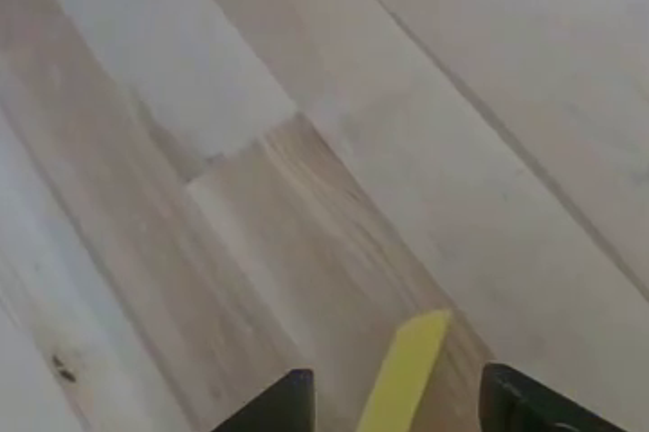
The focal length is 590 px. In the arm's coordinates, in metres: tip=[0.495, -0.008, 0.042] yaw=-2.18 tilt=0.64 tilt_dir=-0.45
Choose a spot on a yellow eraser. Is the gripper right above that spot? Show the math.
Yellow eraser: pixel (408, 364)
Where the gripper would land: (409, 408)
Offset right in the image ≈ -0.001 m
Offset up in the image ≈ 0.012 m
Image right, in the arm's axes = (cos(yaw), sin(yaw)) = (cos(-2.18), sin(-2.18)) = (-0.572, -0.820)
Image up, in the arm's axes = (-sin(yaw), cos(yaw)) = (0.820, -0.572)
Move = offset right × image right + offset up × image up = -0.001 × (-0.572, -0.820) + 0.012 × (0.820, -0.572) = (0.010, -0.006) m
Target = tip + move = (0.495, -0.008) + (0.010, -0.006) = (0.505, -0.014) m
Distance to move = √(0.010² + (-0.006)²) = 0.012 m
Lined up (within 0.02 m)? 0.012 < 0.02, so yes
